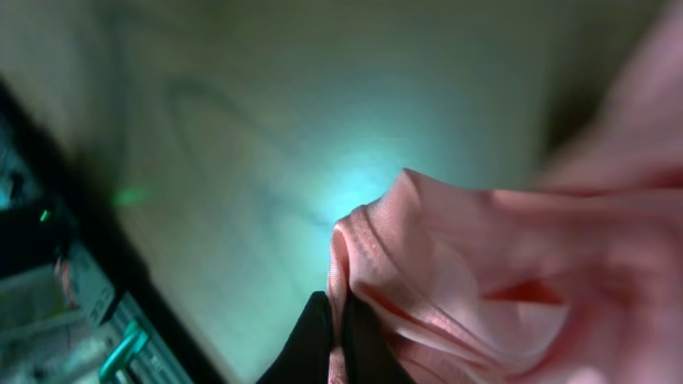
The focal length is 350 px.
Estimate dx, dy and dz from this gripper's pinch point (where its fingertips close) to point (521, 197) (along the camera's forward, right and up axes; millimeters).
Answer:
(48, 76, 32)

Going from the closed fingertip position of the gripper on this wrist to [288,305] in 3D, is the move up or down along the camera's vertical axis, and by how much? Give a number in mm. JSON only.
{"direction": "down", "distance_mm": 46}

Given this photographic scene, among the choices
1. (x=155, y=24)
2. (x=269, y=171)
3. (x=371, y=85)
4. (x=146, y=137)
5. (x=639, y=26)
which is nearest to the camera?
(x=639, y=26)

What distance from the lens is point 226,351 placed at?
0.286m

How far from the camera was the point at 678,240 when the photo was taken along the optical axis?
5.11 inches

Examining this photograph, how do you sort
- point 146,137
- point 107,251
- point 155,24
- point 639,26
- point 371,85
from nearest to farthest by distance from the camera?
point 639,26 → point 371,85 → point 155,24 → point 146,137 → point 107,251

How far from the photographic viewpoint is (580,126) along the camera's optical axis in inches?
5.72

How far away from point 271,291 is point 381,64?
0.169m

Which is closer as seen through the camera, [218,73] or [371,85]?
[371,85]

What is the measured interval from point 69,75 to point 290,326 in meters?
0.299

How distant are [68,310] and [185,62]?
0.866ft

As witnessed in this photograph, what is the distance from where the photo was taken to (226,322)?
279mm

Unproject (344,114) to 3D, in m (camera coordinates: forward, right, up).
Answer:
(0.194, 0.003, 0.042)

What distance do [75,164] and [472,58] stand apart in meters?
0.371

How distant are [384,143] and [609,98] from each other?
0.098 m

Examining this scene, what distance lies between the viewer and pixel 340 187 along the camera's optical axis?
0.669ft

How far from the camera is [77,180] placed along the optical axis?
34.3 centimetres

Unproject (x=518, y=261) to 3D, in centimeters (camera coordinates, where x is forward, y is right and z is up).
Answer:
(14.1, 7.3, -2.9)

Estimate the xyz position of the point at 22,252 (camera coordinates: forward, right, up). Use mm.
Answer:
(300, -276, -54)

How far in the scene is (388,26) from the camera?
173 millimetres

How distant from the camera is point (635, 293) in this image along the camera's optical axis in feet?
0.451

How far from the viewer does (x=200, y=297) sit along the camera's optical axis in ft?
0.942

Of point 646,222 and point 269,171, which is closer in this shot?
point 646,222

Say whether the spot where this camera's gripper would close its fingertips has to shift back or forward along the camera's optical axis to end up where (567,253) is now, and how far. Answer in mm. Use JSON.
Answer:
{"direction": "forward", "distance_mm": 47}

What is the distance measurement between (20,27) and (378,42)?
37.1cm

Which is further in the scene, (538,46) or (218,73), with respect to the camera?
(218,73)

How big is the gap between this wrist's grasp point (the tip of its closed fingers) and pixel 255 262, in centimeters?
16.6
